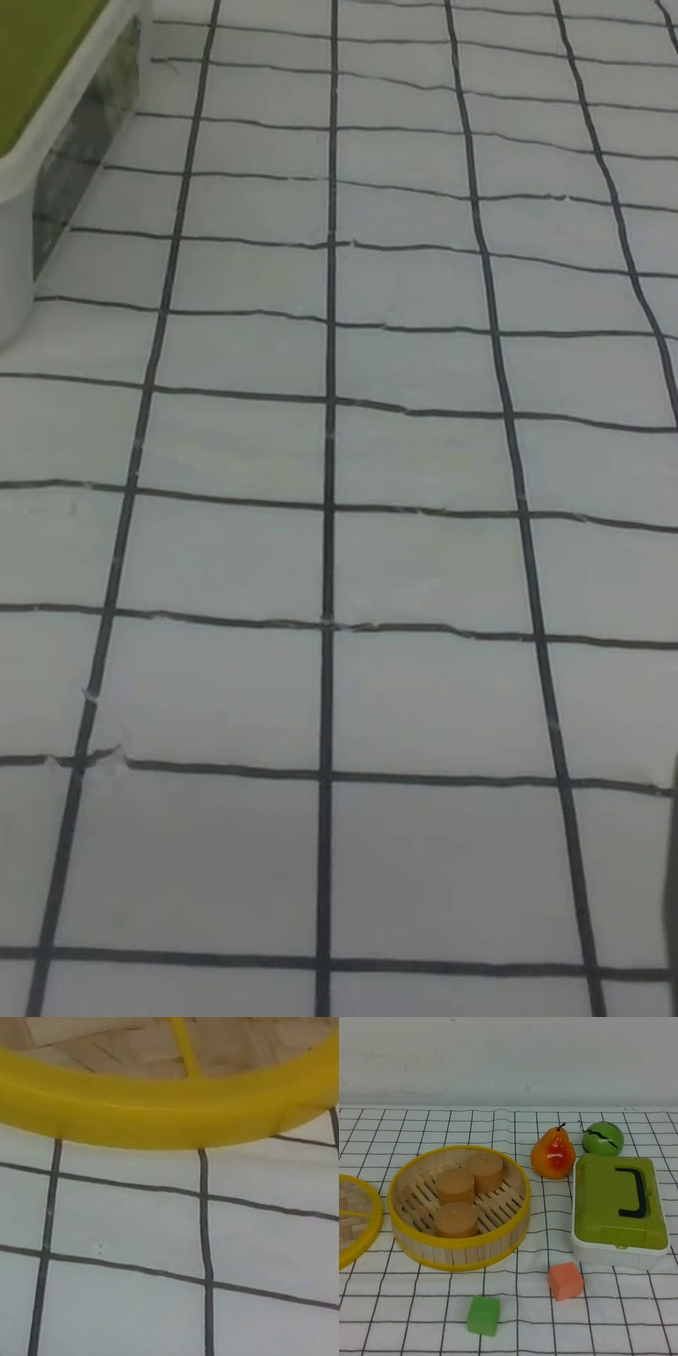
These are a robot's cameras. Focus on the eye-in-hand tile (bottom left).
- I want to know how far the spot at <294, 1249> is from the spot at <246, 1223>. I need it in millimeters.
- 16 millimeters.
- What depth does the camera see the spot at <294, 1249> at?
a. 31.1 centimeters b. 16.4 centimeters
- a
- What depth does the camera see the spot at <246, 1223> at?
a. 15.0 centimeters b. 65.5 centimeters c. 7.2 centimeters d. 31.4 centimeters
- d
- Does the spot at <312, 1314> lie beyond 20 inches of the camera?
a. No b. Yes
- a
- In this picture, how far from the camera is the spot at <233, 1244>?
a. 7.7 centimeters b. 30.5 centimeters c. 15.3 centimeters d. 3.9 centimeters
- b
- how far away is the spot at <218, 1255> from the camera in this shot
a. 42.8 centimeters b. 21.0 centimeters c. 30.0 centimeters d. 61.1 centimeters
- c
